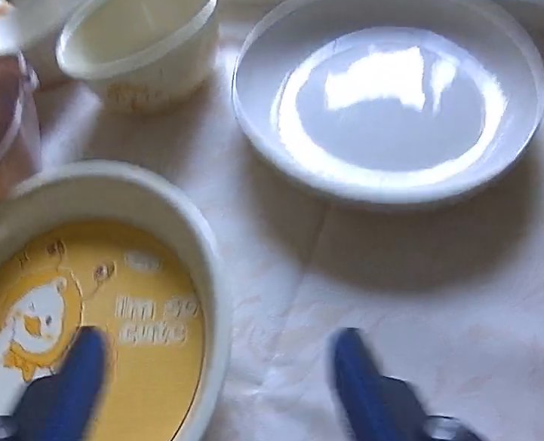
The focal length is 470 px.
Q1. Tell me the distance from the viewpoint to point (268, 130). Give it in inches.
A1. Around 10.5 in.

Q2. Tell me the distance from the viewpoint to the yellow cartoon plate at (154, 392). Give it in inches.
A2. Around 7.6 in.

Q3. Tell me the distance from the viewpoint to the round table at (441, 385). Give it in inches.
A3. Around 7.1 in.

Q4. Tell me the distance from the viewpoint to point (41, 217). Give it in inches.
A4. Around 9.7 in.

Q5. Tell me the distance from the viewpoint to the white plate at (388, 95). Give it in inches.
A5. Around 10.6 in.

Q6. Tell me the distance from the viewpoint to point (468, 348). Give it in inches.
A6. Around 7.4 in.

